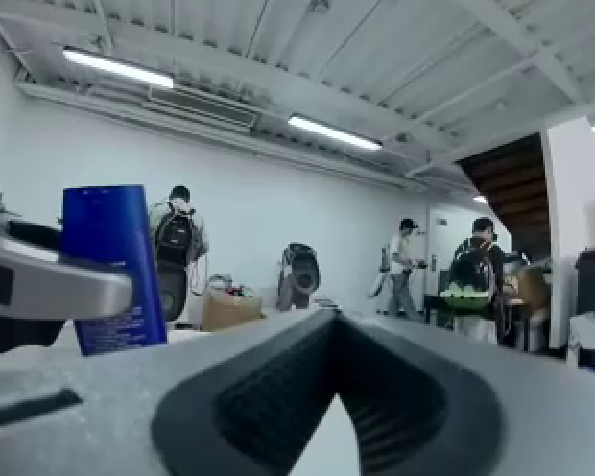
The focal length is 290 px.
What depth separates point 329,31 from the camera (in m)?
1.903

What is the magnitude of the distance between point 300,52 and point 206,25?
85.7cm

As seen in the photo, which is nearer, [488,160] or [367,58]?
[367,58]

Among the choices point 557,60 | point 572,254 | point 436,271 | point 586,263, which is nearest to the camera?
point 557,60

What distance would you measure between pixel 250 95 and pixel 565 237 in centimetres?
375.2

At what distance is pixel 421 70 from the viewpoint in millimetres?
2153

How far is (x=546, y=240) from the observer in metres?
3.571

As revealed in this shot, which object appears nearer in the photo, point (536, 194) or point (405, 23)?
point (405, 23)

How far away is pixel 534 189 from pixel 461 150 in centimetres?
131.1

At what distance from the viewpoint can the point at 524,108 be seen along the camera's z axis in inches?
88.06

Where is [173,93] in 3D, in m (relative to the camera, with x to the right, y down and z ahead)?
(-1.440, -1.552, 2.904)

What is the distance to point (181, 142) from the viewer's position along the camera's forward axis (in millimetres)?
3692

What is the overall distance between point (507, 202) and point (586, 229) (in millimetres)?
1283

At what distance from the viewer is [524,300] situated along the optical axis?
7.544 feet

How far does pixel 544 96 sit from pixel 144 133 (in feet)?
15.627

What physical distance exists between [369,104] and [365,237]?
2.339 meters

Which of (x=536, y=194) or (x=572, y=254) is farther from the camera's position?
(x=536, y=194)

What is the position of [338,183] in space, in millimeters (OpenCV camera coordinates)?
(641, -853, 4486)

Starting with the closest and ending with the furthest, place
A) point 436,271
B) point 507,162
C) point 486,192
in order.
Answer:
point 507,162 → point 486,192 → point 436,271

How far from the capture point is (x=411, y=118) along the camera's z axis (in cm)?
301.6

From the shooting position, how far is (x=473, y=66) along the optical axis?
1.939 m

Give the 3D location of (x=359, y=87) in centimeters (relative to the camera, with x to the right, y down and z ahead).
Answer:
(61.2, -151.3, 260.8)

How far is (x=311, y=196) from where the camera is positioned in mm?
4336
